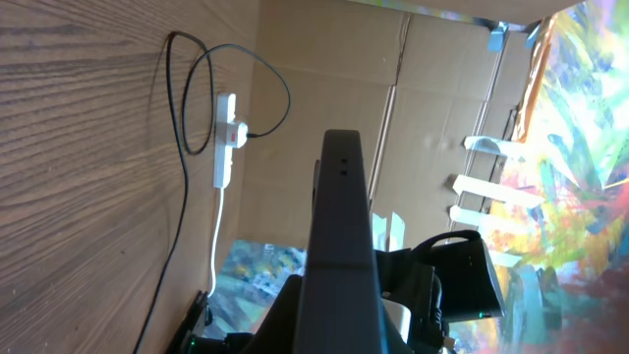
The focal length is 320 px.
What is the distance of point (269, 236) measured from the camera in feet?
3.73

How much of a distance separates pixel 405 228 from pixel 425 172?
209 millimetres

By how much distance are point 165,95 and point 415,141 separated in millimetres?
823

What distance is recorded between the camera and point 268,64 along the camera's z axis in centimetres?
99.3

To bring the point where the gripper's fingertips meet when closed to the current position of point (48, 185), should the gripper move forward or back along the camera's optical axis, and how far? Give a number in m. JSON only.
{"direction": "forward", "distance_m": 0.144}

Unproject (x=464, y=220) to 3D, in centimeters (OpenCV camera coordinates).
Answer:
(52.6, 15.2, 112.3)

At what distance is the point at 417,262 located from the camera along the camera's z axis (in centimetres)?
25.0

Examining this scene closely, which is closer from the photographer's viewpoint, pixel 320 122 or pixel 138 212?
pixel 138 212

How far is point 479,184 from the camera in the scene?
1089 millimetres

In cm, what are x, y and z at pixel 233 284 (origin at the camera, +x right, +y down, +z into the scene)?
(-29.7, 38.8, 115.7)

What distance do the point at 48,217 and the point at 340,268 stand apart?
27.1cm

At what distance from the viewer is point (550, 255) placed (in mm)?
1174

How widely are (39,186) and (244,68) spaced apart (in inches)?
26.98

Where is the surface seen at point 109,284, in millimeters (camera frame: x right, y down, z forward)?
(-222, 116, 342)

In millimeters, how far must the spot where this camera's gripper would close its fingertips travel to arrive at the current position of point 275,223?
1047

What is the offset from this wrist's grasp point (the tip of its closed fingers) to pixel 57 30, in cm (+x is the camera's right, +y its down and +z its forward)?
(-18.3, -13.9, 13.1)

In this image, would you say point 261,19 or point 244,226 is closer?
point 261,19

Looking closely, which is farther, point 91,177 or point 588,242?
point 588,242

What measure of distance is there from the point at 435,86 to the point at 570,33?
1.485ft

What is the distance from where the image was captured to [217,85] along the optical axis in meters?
0.64

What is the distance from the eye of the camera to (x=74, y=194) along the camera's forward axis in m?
0.27

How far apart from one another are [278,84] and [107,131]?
75.4 cm

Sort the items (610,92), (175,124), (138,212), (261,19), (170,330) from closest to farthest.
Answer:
(138,212)
(175,124)
(170,330)
(261,19)
(610,92)

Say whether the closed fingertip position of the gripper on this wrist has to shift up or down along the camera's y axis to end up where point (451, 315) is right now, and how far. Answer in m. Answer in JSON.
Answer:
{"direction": "down", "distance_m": 0.067}

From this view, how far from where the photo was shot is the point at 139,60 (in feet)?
1.11

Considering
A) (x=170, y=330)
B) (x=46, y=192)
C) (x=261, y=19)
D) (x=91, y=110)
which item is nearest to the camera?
(x=46, y=192)

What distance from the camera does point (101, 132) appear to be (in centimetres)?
29.3
